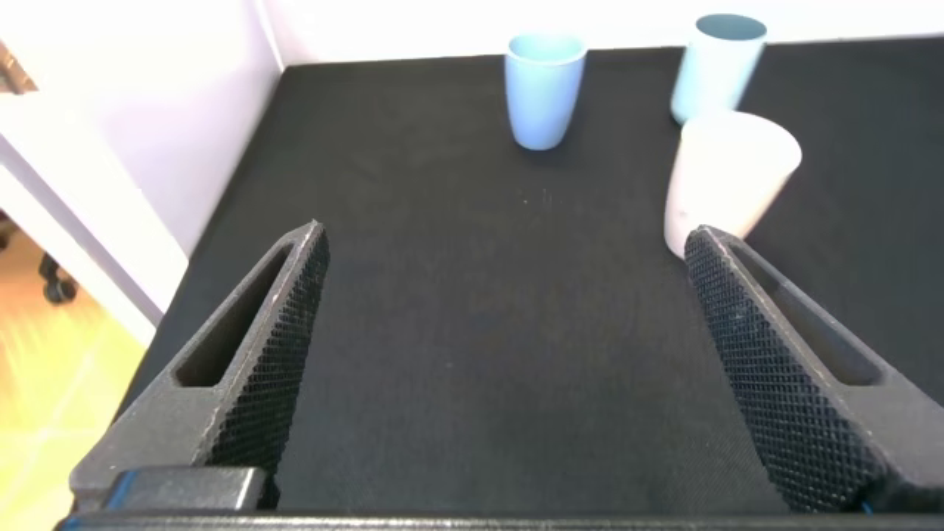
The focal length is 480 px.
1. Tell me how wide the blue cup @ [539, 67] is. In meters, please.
Approximately 0.07 m.
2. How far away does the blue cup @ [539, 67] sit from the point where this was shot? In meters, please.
Estimated at 0.43 m.
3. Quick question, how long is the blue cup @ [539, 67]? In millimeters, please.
That's around 113 mm.
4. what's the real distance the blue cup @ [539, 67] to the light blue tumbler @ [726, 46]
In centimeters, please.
About 18 cm apart.
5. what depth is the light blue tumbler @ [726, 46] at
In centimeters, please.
The light blue tumbler @ [726, 46] sits about 44 cm away.
